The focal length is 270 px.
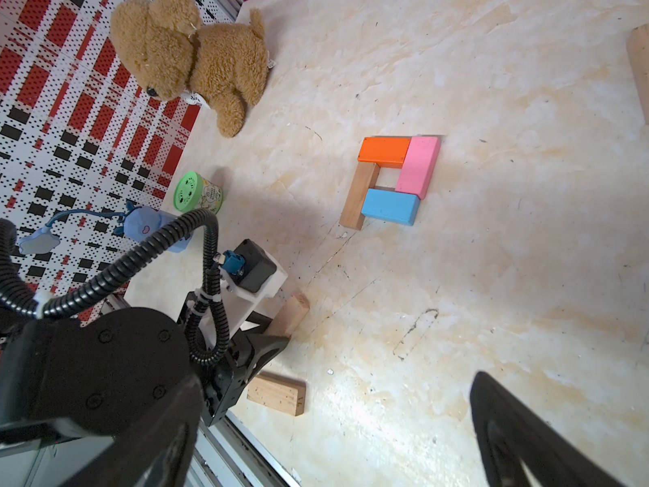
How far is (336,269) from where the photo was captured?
324 mm

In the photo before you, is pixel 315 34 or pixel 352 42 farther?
pixel 315 34

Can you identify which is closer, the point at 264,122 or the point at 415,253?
the point at 415,253

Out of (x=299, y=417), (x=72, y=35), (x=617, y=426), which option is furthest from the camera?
(x=72, y=35)

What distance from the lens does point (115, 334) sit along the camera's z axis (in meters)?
0.14

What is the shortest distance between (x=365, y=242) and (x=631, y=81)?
0.26 metres

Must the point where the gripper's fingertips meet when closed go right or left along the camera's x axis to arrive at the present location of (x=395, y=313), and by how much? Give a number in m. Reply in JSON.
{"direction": "right", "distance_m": 0.068}

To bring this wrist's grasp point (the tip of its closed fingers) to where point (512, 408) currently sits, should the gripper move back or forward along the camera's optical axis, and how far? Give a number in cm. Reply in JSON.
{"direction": "back", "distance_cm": 2.2}

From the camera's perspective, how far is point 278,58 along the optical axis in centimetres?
51.0

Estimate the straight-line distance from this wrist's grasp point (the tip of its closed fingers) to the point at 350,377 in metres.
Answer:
0.20

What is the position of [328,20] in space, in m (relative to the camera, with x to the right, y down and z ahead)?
(0.008, -0.351, 0.455)

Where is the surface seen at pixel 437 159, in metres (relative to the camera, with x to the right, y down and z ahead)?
(0.121, -0.083, 0.287)

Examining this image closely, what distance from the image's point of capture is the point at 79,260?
59.8cm

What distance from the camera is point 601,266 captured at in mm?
196

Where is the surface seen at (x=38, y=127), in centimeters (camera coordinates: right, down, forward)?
(-52.5, -19.9, 50.9)

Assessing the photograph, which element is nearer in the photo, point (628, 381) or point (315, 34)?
point (628, 381)

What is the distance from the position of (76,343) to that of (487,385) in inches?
6.86

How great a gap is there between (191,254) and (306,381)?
12.65 inches

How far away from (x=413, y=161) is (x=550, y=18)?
0.18 metres

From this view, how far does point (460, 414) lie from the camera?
0.22 meters

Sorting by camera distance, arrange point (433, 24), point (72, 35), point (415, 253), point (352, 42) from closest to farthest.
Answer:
point (415, 253)
point (433, 24)
point (352, 42)
point (72, 35)

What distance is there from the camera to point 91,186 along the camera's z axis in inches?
23.05

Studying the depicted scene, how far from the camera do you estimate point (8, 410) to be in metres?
0.11

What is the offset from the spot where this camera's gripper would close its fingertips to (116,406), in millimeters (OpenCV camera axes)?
(-103, 24, 39)

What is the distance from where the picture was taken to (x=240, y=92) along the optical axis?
50.2 cm

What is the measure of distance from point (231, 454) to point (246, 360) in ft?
0.56

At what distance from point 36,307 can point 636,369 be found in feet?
1.15
